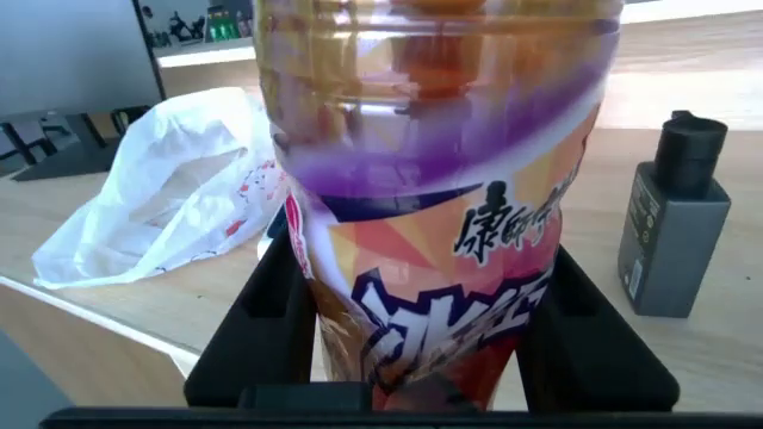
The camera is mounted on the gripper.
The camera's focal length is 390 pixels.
What would the pump bottle measure tip to tip? Tell me briefly.
Answer: I'd guess 141 millimeters.
Say how far the pump bottle is from the bag. Tell me briefly.
Answer: They're about 617 millimeters apart.
How far off is the pump bottle from whoever took this picture? Tell me briefly.
Answer: The pump bottle sits about 249 millimeters away.
